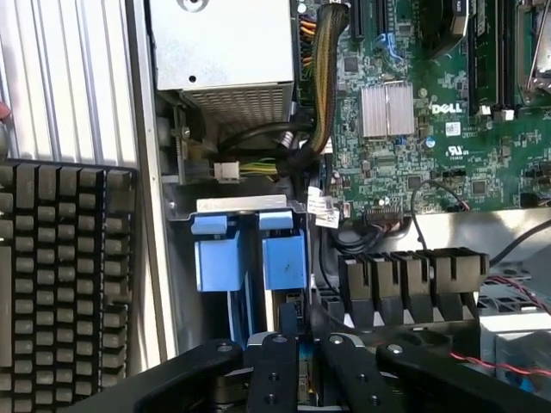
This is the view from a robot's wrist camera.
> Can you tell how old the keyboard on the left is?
No, I can't tell its age.
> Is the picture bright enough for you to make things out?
Yes, it's reasonably bright.
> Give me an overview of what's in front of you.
I'm looking down into an opened computer case, with a green circuit board at the upper right, bundled cables, a metal box at the top and blue plastic brackets in the middle. A dark keyboard lies on the left, next to a ridged silvery surface. My black gripper reaches in from the bottom edge.
> Which is the more distant of pixel (x=532, y=155) and the blue carriers at (x=250, y=249)?
pixel (x=532, y=155)
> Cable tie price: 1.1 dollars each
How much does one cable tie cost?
One cable tie costs 1.1 dollars.
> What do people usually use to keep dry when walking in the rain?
An umbrella or a raincoat.
